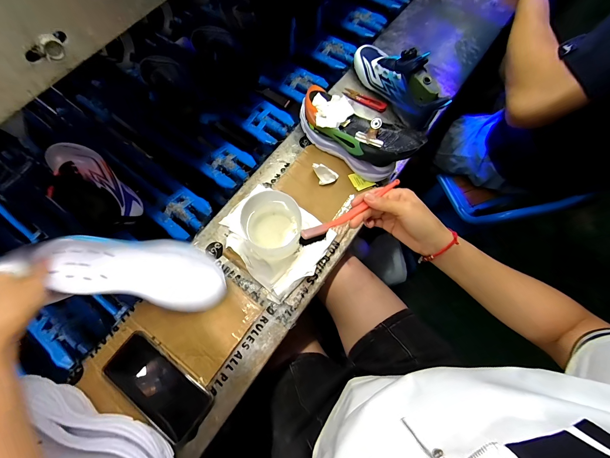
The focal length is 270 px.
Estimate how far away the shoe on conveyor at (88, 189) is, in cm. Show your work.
Edge pixels: (47, 148), (139, 217)
Physical size across the view ≈ 22.2 cm
Apparent size = √((139 − 47)² + (217 − 148)²) = 115 px
Depth = focal length × physical size / apparent size = 270 × 22.2 / 115 = 52.1 cm
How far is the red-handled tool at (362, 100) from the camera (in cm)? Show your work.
Edge pixels: (344, 90), (386, 109)
Physical size across the view ≈ 10.2 cm
Apparent size = √((386 − 344)² + (109 − 90)²) = 46 px
Depth = focal length × physical size / apparent size = 270 × 10.2 / 46 = 59.9 cm
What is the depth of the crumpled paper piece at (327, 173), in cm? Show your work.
Edge pixels: (312, 164), (337, 179)
Physical size across the view ≈ 5.6 cm
Apparent size = √((337 − 312)² + (179 − 164)²) = 29 px
Depth = focal length × physical size / apparent size = 270 × 5.6 / 29 = 52.1 cm
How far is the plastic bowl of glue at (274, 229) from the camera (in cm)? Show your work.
Edge pixels: (269, 189), (269, 262)
Physical size across the view ≈ 12.4 cm
Apparent size = 262 − 189 = 73 px
Depth = focal length × physical size / apparent size = 270 × 12.4 / 73 = 45.9 cm
